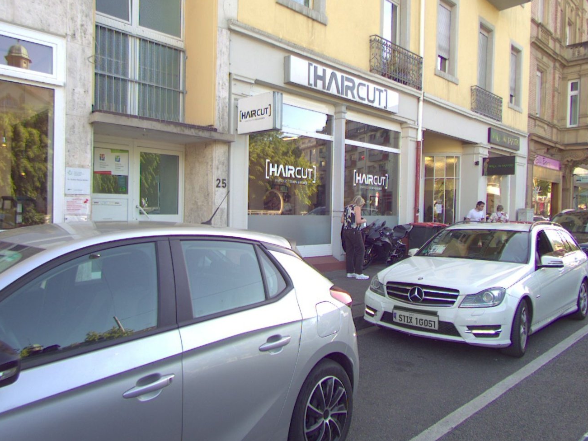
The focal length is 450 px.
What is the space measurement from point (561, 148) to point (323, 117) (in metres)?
16.8

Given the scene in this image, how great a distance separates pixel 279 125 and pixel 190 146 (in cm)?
197

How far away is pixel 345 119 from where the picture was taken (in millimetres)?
10262

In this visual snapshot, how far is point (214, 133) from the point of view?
288 inches

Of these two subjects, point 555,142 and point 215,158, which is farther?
point 555,142

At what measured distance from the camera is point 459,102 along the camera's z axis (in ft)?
46.6

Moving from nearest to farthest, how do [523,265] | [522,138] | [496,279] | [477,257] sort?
1. [496,279]
2. [523,265]
3. [477,257]
4. [522,138]

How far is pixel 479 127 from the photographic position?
1571 cm

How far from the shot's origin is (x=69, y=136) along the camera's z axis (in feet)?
18.7

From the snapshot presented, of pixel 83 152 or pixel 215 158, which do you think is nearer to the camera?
pixel 83 152

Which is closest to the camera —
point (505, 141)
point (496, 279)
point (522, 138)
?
point (496, 279)

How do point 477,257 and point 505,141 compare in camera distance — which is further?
point 505,141

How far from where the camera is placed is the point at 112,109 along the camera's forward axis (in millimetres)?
5937

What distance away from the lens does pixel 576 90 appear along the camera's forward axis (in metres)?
22.8

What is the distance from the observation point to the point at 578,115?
2439cm

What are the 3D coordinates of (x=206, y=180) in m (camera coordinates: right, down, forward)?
(-1.55, -0.68, 7.74)

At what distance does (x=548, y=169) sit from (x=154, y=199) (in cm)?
1829

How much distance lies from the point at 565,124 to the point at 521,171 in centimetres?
593

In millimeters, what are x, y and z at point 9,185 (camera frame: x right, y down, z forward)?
(-5283, -618, 7758)

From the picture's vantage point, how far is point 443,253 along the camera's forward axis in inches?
258

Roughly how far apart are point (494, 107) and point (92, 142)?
566 inches

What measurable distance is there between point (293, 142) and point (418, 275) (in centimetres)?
1128

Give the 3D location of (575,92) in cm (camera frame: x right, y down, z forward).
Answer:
(1388, -617, 2425)
